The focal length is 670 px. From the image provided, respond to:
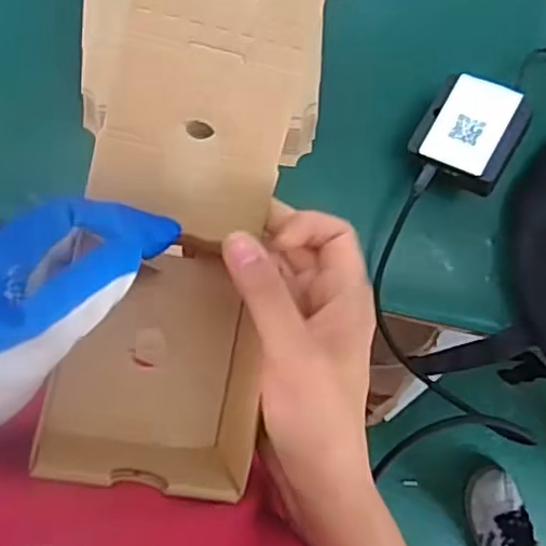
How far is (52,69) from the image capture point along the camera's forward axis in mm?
519

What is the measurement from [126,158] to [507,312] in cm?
38.9

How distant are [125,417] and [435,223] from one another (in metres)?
0.350

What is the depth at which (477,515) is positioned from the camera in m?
1.368

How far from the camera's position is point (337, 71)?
571 mm

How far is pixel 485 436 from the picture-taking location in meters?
1.394

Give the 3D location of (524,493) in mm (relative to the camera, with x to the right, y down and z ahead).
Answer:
(466, 409, 1358)

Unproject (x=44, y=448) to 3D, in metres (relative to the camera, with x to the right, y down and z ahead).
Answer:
(-0.113, 0.085, 0.326)

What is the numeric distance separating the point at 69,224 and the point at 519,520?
126.7 cm

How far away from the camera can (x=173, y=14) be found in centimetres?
30.6

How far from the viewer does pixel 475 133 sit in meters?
0.547

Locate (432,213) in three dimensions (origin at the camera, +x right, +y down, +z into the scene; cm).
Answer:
(13.5, -5.5, 60.0)

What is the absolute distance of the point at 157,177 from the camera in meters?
0.333

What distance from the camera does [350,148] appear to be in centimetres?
58.9

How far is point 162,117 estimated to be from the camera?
0.324 metres
